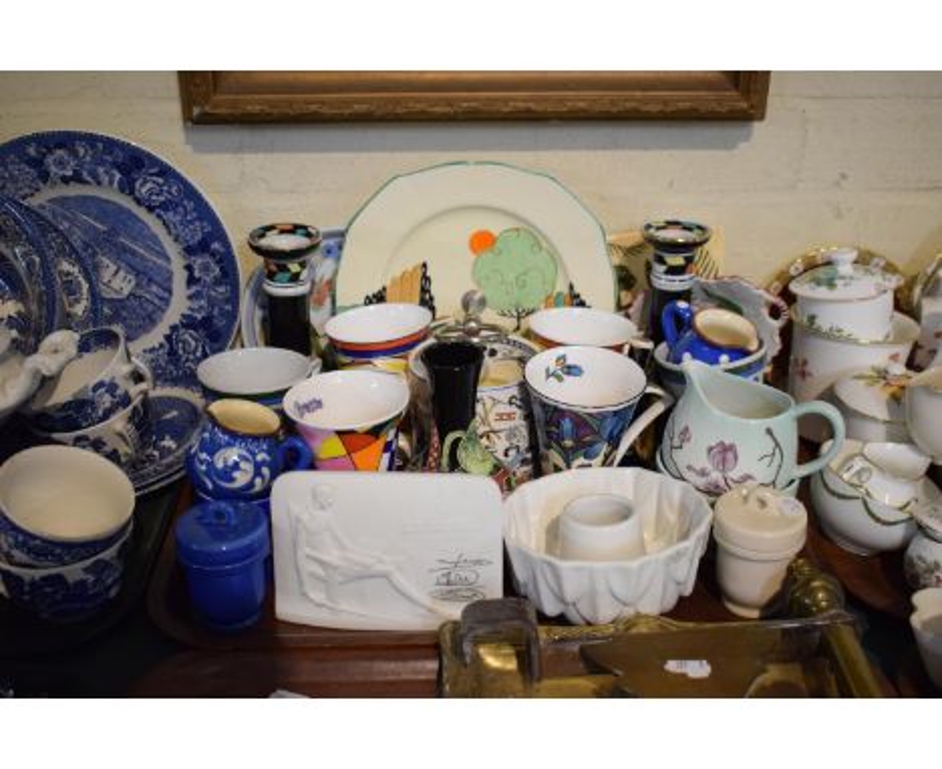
From the camera, how far is the wooden tray seen at column 312, row 637, in metres? Number only.
Answer: 1.22
From the camera, how far is the white ceramic bowl seen at column 606, row 578, in metres? Number only.
Answer: 1.18
From the camera, how far is the cream jug seen at column 739, row 433, in metres? Number only.
Answer: 1.26
From the camera, how far is the brass tray seen at column 665, row 653, in metres? Number only.
Answer: 1.17
From the camera, how far is the white plate with green rim seen at column 476, row 244, in metres? Number only.
Answer: 1.48
From the camera, how far is the blue and white cup seen at column 588, row 405, in metres? Number only.
Answer: 1.31
Can u tell how long the cream jug seen at column 739, row 433 is
In metres, please. Number only.
Answer: 0.15
